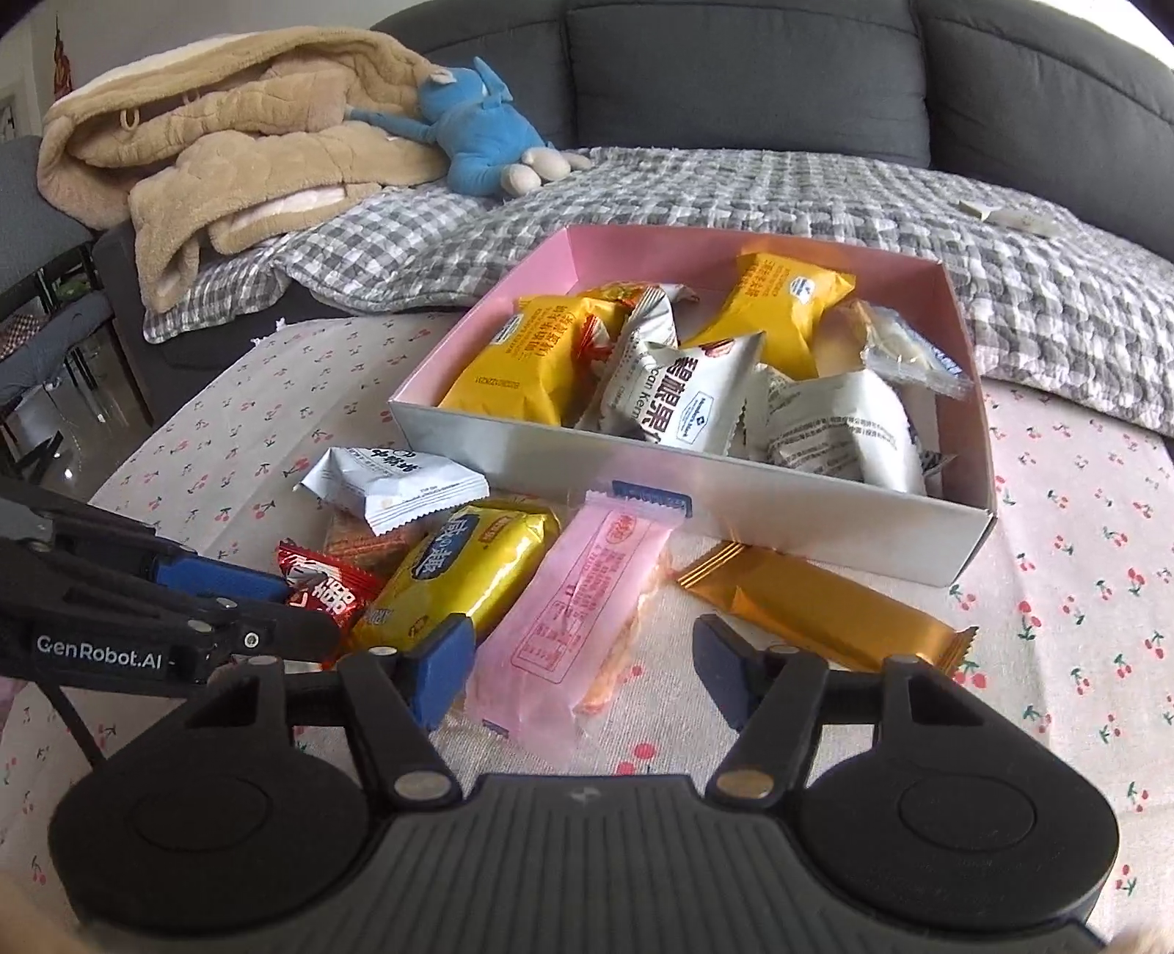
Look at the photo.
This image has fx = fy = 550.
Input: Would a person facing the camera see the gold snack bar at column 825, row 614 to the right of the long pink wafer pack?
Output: No
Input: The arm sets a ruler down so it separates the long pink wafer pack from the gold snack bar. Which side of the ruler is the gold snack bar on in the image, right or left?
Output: Right
